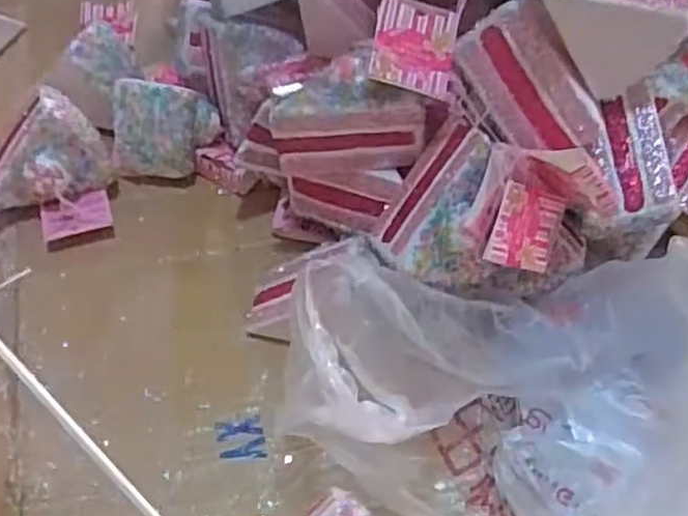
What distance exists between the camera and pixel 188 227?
52.6 centimetres

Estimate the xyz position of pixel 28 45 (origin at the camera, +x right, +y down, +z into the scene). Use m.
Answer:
(-0.264, -0.177, 0.642)

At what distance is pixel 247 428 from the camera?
43.4 centimetres

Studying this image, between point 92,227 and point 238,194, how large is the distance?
0.104m

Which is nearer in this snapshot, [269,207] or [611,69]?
[611,69]

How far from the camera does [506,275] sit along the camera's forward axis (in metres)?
0.450

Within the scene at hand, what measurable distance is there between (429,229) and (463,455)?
0.132m

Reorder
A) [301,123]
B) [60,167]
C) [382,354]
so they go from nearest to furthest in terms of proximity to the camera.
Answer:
1. [382,354]
2. [301,123]
3. [60,167]

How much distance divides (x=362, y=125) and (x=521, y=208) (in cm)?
10.6

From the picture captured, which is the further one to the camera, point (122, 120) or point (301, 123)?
point (122, 120)

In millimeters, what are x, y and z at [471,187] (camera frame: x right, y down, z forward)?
(72, -39, 399)

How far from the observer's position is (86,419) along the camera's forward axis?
440 mm

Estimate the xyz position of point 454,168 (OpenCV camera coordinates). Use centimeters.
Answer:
(6.4, -5.0, 40.6)

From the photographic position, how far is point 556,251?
0.428m

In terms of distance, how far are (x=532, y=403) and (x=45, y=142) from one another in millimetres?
362

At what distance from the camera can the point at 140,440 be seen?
43.1cm

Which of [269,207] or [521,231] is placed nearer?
[521,231]

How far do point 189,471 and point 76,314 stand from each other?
140mm

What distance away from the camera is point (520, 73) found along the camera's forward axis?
40.1 cm

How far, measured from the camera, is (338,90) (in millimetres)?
418

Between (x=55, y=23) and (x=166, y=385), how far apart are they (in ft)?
1.232

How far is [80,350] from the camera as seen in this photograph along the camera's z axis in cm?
47.0

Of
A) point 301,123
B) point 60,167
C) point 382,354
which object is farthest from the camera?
point 60,167
